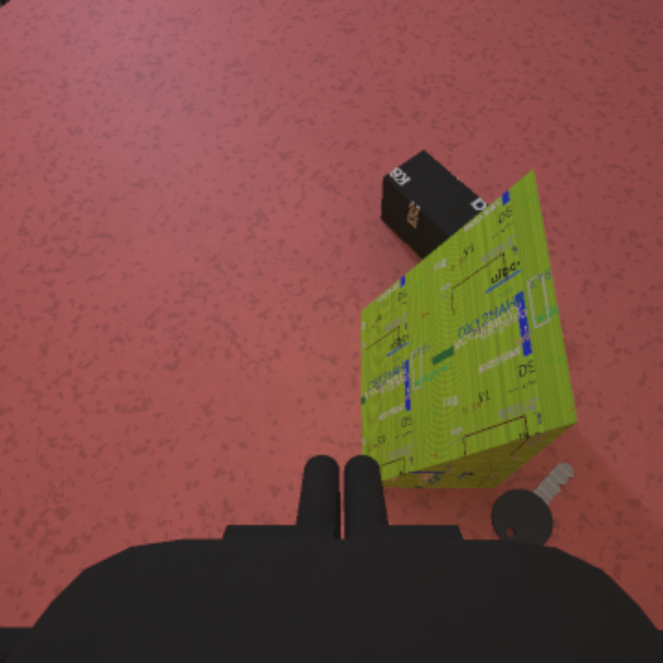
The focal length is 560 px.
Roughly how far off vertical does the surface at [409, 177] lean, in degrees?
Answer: 90
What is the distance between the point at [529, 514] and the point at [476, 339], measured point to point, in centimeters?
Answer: 10
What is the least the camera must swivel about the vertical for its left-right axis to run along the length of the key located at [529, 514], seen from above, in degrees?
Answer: 60
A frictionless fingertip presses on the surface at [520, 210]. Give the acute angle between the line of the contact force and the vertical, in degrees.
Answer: 61
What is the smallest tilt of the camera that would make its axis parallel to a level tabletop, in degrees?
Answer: 65
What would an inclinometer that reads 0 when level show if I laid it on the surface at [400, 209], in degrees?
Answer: 90
